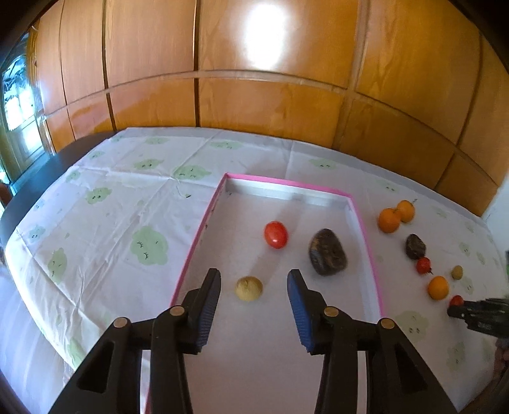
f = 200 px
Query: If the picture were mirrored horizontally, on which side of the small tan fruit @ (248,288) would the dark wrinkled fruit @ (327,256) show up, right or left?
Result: left
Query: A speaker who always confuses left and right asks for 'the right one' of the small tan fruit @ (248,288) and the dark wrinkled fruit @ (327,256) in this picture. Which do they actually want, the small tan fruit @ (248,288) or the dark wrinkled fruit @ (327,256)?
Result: the small tan fruit
